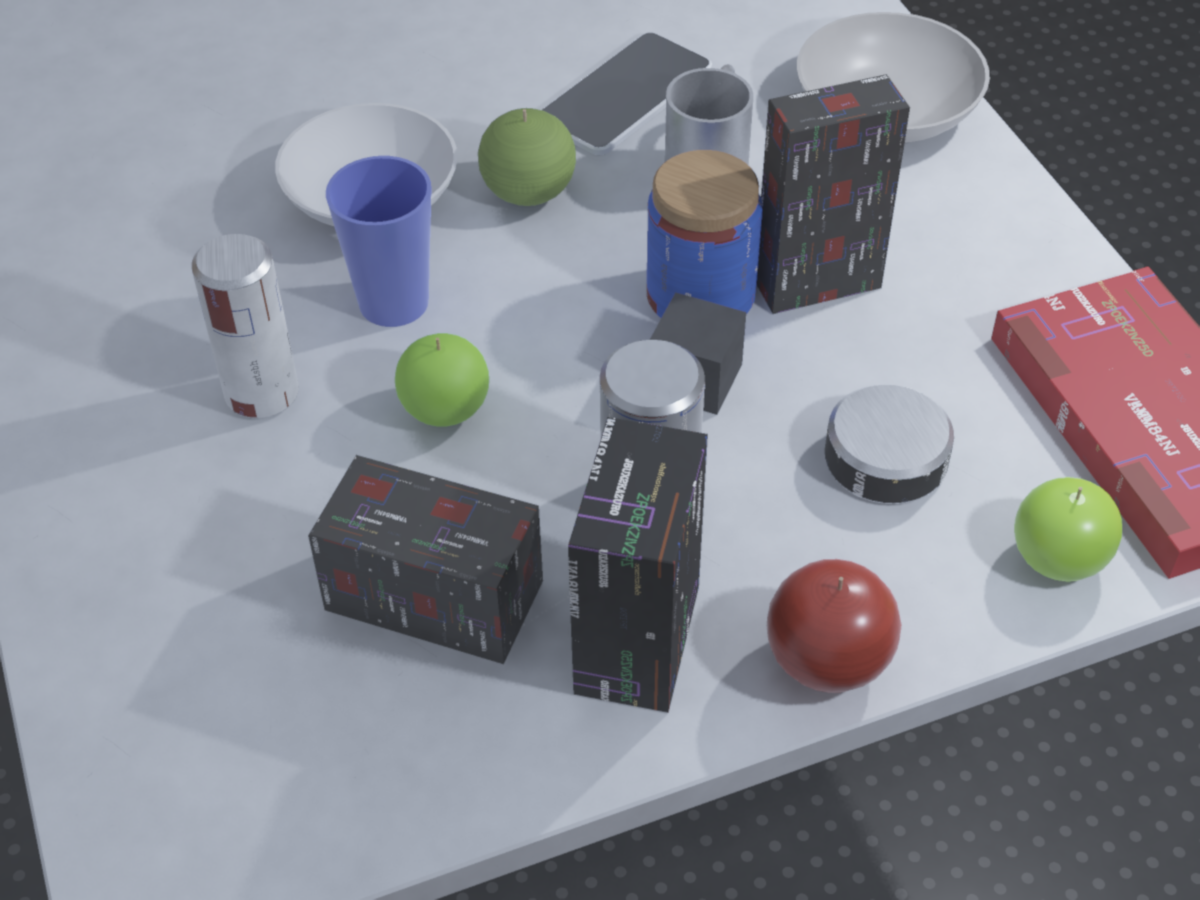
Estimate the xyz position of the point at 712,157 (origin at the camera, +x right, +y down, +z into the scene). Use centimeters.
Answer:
(8.0, -20.9, 123.6)

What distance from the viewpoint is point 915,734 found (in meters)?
1.807

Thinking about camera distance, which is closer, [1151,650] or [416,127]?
[416,127]

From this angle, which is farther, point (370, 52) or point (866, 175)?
point (370, 52)

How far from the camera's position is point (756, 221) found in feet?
4.006

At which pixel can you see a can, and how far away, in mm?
[888, 444], 1162 mm

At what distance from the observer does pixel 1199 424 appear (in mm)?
1177

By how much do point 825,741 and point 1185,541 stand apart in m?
0.271

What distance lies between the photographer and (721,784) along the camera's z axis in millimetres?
1048

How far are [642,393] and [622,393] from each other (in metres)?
0.012

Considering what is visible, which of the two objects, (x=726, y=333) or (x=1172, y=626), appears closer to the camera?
(x=1172, y=626)

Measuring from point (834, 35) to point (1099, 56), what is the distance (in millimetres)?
1245

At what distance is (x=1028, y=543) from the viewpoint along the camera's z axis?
1103 mm

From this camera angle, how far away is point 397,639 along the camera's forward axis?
3.623 ft

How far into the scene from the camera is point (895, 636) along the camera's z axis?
3.416ft

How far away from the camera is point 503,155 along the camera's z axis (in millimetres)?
1324

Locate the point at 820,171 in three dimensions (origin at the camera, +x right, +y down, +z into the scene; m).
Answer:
(0.152, -0.192, 1.198)

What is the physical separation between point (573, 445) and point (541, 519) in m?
0.069
